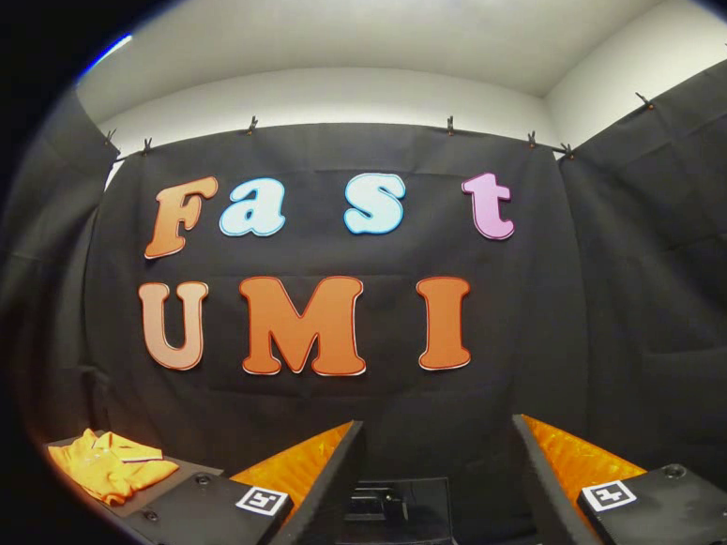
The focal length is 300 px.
Order the surface at (484, 105) and the surface at (574, 292) by distance to the camera: which is closest? Answer in JSON.
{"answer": "surface at (574, 292)"}
Let me know the depth of the surface at (602, 185). Use inches. Answer in JSON.
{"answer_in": 34.2}
Depth ordering question: the surface at (273, 136) in front of the surface at (349, 263) relative to the camera? Answer in JSON.
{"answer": false}
From where this photo was taken, how far away is the surface at (286, 286), in inches? Answer in JSON.
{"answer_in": 35.0}
What's the distance to the surface at (450, 192) from the camera position, in inches? Answer in JSON.
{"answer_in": 39.3}
Estimate, in the real 3D scene, the distance from the surface at (286, 286) to the surface at (273, 136). Use inches. Answer in JSON.
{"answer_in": 27.5}
Distance of the surface at (484, 105) relative to the surface at (450, 192), in inches? Answer in JSON.
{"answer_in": 49.5}
